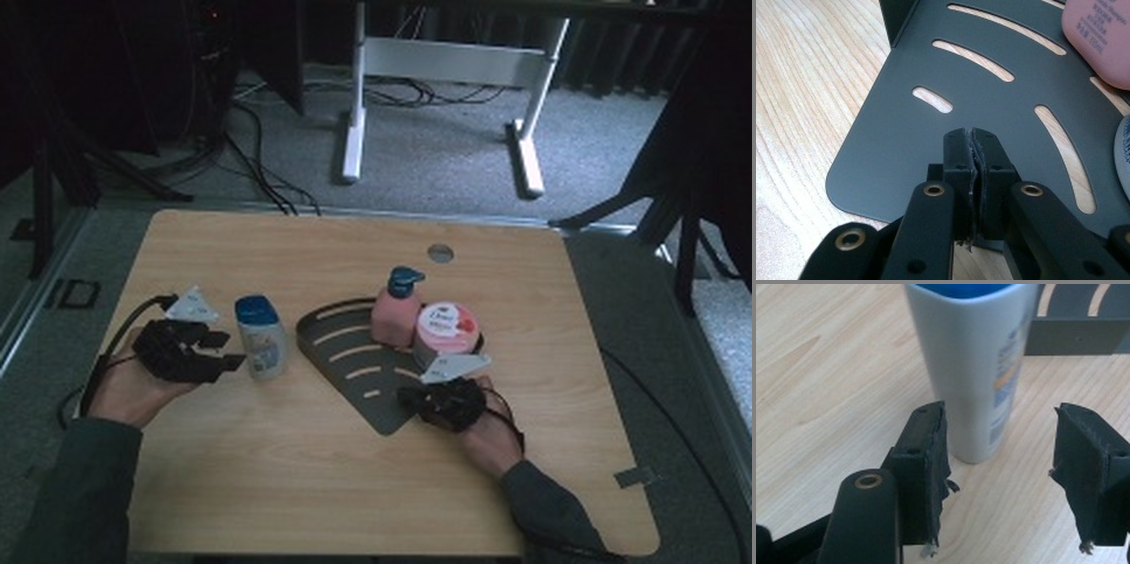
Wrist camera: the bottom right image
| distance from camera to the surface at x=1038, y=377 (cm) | 22.9 |
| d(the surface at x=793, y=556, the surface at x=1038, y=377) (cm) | 20.0 |
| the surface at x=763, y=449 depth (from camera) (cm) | 22.9 |
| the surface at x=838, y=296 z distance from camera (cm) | 27.7 |
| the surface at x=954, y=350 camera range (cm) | 9.6 |
